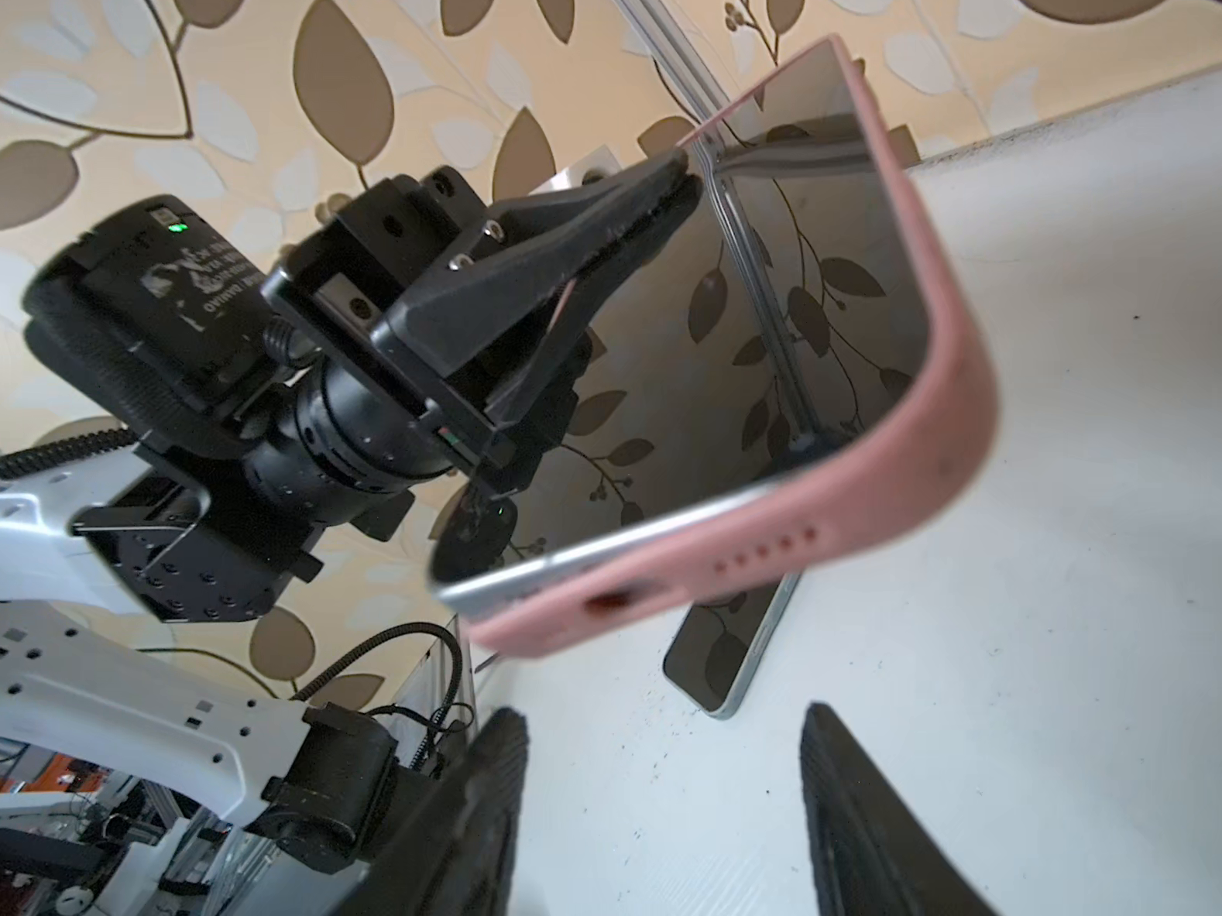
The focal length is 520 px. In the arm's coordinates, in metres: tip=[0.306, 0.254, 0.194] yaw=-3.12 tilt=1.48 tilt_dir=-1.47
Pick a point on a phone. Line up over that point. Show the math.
Phone: pixel (716, 650)
Going straight down, the gripper lands: below the picture
Offset right in the picture ≈ -0.100 m
Offset up in the picture ≈ 0.157 m
Picture right, in the arm's axes = (cos(yaw), sin(yaw)) = (cos(-3.12), sin(-3.12)) = (-1.000, -0.022)
Picture up, in the arm's axes = (-sin(yaw), cos(yaw)) = (0.022, -1.000)
Move = offset right * picture right + offset up * picture up = -0.100 * (-1.000, -0.022) + 0.157 * (0.022, -1.000) = (0.103, -0.155) m
Target = tip + move = (0.306, 0.254) + (0.103, -0.155) = (0.409, 0.099) m
Length of the move = sqrt(0.103^2 + (-0.155)^2) = 0.186 m
Lined up to begin with (within 0.02 m)? 0.186 >= 0.02, so no
